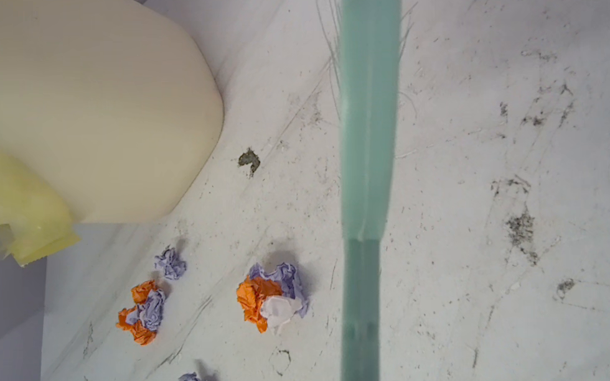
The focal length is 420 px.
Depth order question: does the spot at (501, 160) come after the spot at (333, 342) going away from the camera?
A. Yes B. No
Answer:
B.
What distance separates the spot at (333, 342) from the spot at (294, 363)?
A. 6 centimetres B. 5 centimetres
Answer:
B.
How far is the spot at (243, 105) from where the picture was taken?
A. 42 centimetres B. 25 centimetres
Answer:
A.
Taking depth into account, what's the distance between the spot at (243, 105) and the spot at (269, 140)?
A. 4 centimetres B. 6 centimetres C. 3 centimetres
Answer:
B.
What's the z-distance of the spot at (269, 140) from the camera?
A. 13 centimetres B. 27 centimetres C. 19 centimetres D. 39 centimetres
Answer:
D.
